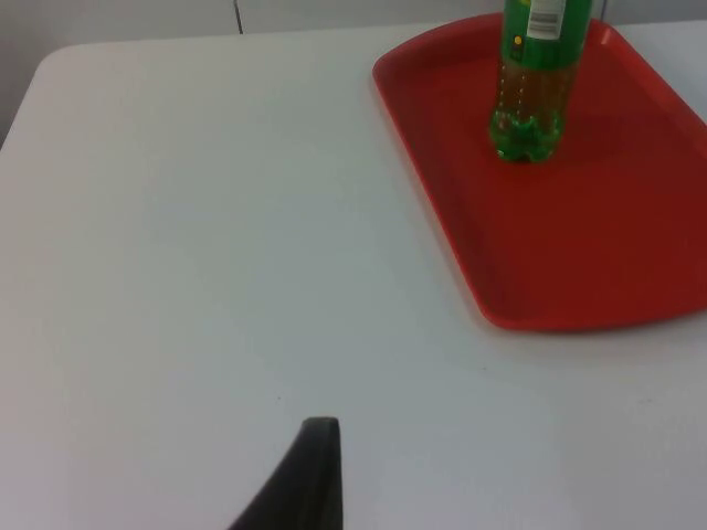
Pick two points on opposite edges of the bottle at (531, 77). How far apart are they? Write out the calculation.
Physical size ≈ 5.8 cm
Opposite edges: (498, 74), (573, 83)
Apparent size = √((573 − 498)² + (83 − 74)²) = 76 px
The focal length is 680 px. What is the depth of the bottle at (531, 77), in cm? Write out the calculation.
Distance from the camera = focal length × physical size / apparent size = 680 × 5.8 / 76 = 51.9 cm
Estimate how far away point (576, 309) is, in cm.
48.4
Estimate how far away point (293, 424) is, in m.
0.433
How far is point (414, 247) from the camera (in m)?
0.529
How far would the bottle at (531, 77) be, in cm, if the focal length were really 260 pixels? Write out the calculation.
Distance from the camera = focal length × physical size / apparent size = 260 × 5.8 / 76 = 19.8 cm
